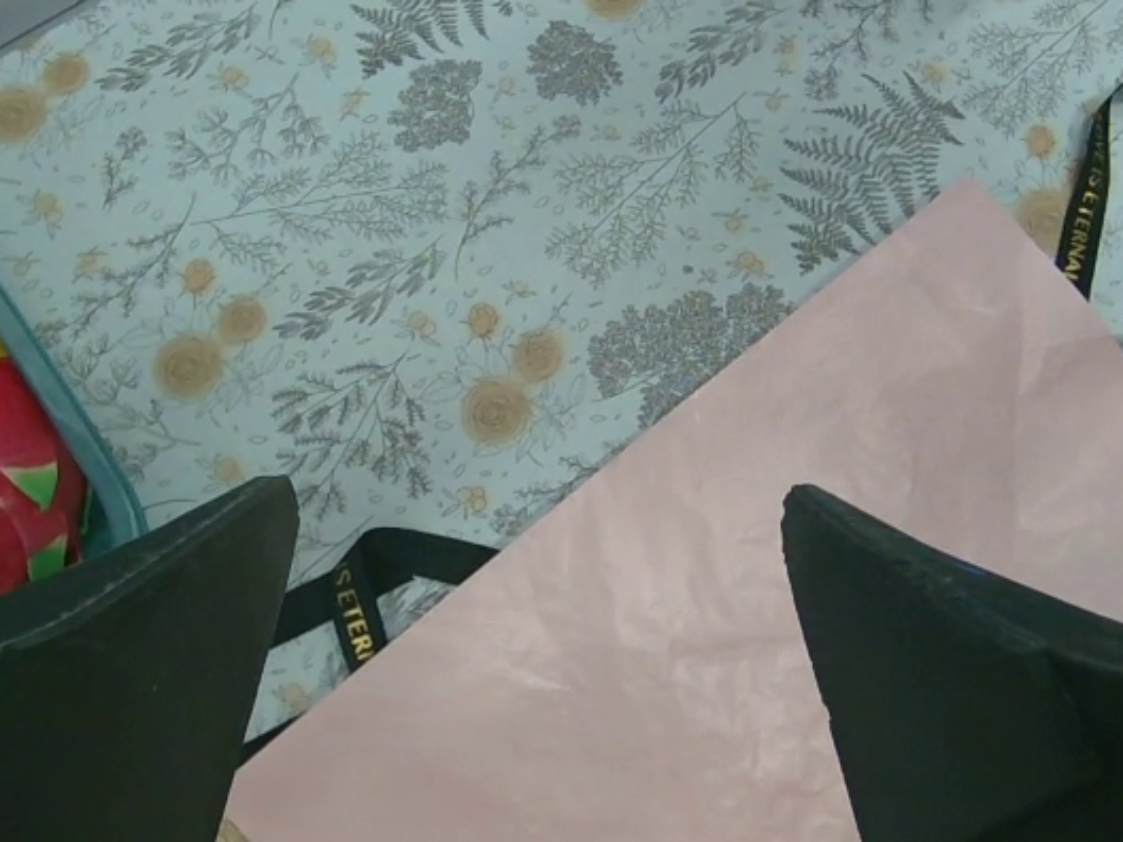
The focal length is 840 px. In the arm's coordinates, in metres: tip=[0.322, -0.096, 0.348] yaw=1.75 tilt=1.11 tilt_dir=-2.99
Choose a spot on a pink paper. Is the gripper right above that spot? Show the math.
Pink paper: at (598, 730)
Going straight down, the gripper lands at: (517, 564)
Error right in the picture ≈ 0.044 m
Error up in the picture ≈ -0.087 m
Picture right, in the arm's axes = (cos(yaw), sin(yaw)) = (cos(1.75), sin(1.75)) = (-0.178, 0.984)
Picture up, in the arm's axes = (-sin(yaw), cos(yaw)) = (-0.984, -0.178)
Move = error right × picture right + error up × picture up = 0.044 × (-0.178, 0.984) + (-0.087) × (-0.984, -0.178) = (0.078, 0.059) m
Goal = tip + move = (0.322, -0.096) + (0.078, 0.059) = (0.400, -0.037) m
Distance to move = √(0.078² + 0.059²) = 0.098 m
Lined up (within 0.02 m)? 0.098 ≥ 0.02, so no
